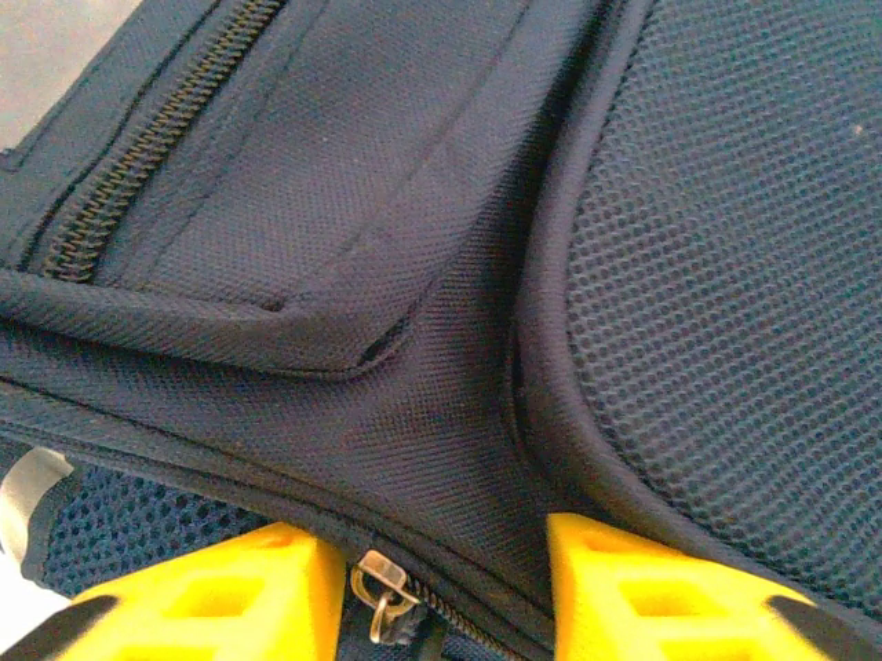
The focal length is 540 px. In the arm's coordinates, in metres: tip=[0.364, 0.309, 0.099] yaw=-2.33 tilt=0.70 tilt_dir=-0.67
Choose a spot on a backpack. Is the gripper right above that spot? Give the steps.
Backpack: at (414, 207)
Going straight down, the gripper lands at: (449, 534)
Error right in the picture: about -0.004 m
Error up in the picture: about 0.050 m
Picture right, in the arm's axes = (cos(yaw), sin(yaw)) = (cos(-2.33), sin(-2.33)) = (-0.688, -0.725)
Picture up, in the arm's axes = (-sin(yaw), cos(yaw)) = (0.725, -0.688)
Move = error right * picture right + error up * picture up = -0.004 * (-0.688, -0.725) + 0.050 * (0.725, -0.688) = (0.039, -0.032) m
New position = tip + move = (0.364, 0.309) + (0.039, -0.032) = (0.403, 0.277) m
Distance to move = sqrt(0.039^2 + (-0.032)^2) = 0.050 m
Lined up (within 0.02 m)? 0.050 >= 0.02, so no
